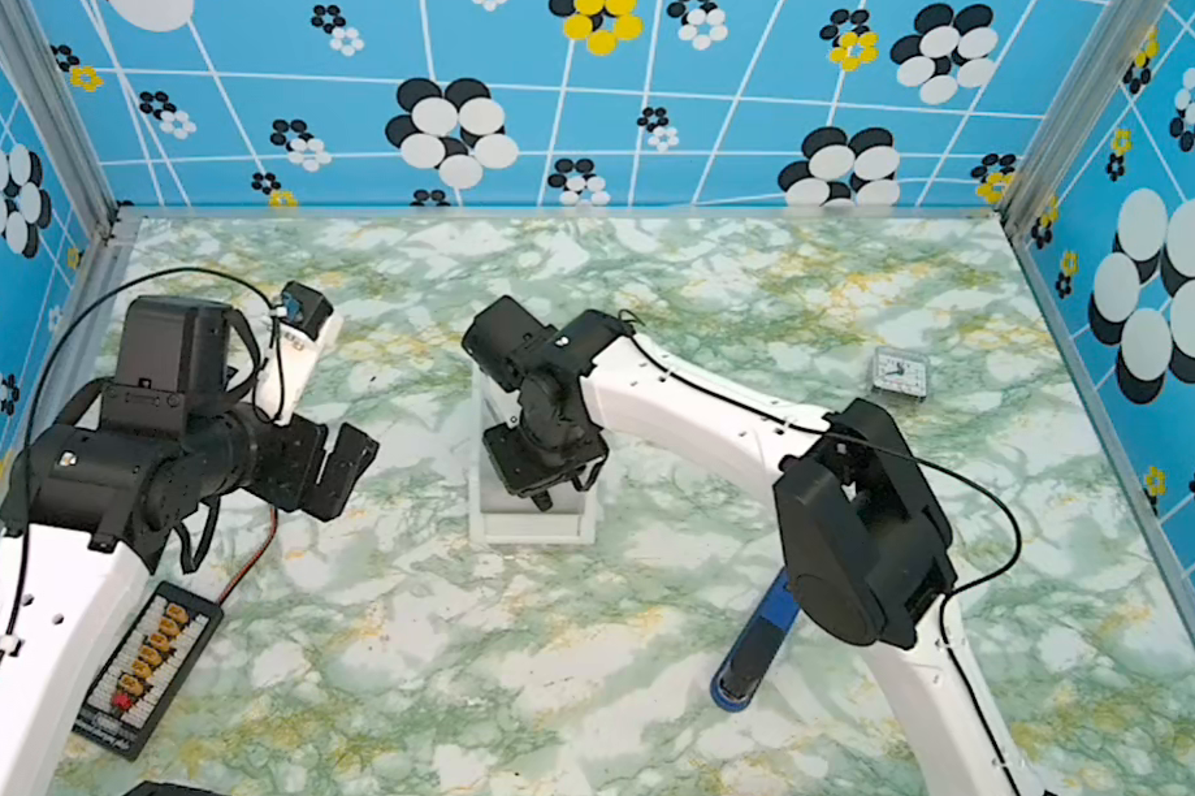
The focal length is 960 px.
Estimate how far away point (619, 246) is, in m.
1.195
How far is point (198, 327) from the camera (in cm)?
56.6
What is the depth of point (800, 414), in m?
0.603
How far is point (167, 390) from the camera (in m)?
0.544
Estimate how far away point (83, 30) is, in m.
1.059
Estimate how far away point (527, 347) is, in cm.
78.8
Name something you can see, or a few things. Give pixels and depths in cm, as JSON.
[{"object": "small grey square box", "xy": [903, 371], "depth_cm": 104.1}]
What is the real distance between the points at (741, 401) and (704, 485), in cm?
38.1
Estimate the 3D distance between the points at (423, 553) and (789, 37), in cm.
69.1
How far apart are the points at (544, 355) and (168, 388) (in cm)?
28.5
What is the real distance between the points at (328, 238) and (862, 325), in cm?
65.2
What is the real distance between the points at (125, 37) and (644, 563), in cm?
79.4
